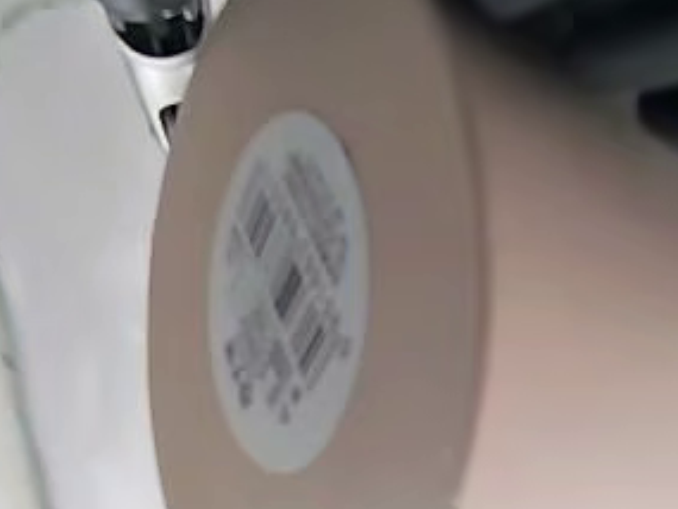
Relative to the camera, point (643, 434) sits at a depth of 7 centimetres.
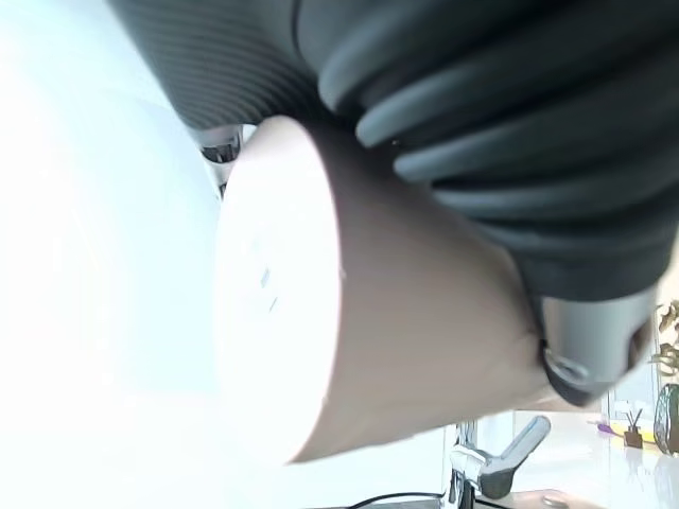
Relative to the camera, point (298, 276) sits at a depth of 8 centimetres.
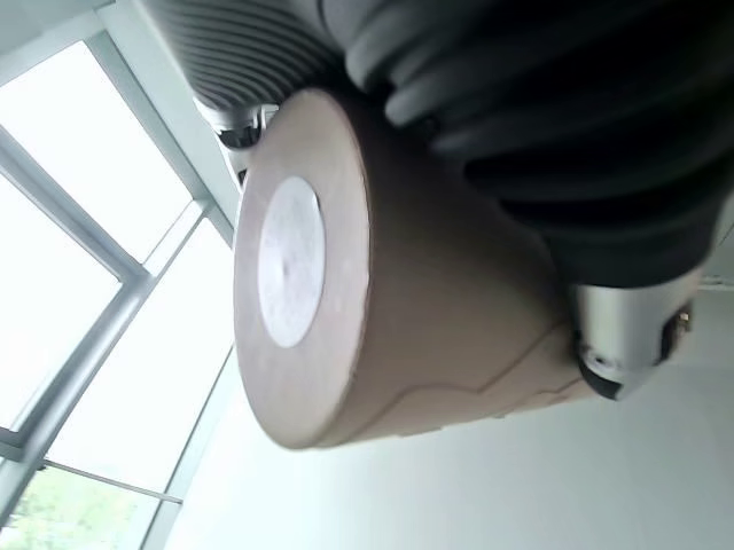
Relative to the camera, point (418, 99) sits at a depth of 6 centimetres.
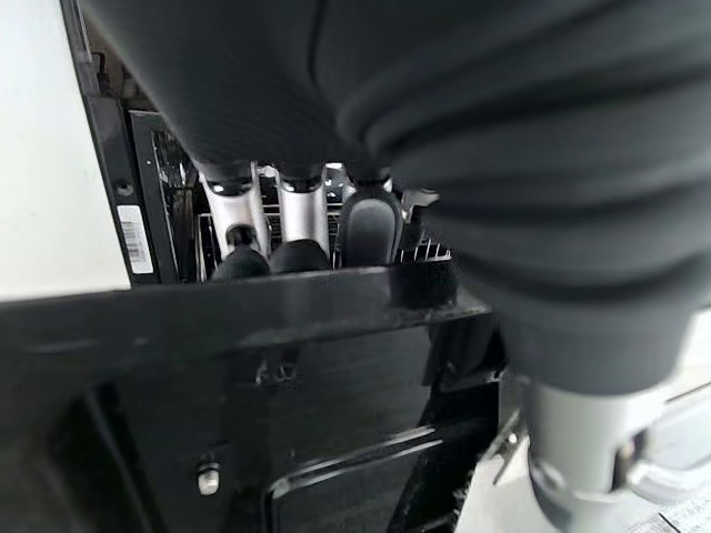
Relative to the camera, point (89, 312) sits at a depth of 7 centimetres.
